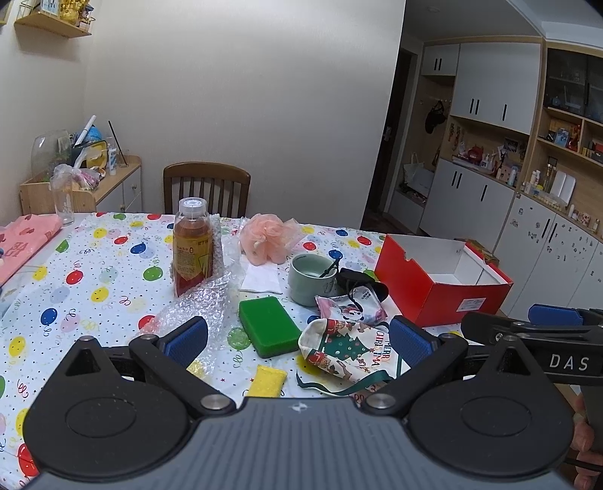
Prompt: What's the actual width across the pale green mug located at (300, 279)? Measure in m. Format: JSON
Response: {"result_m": 0.08}

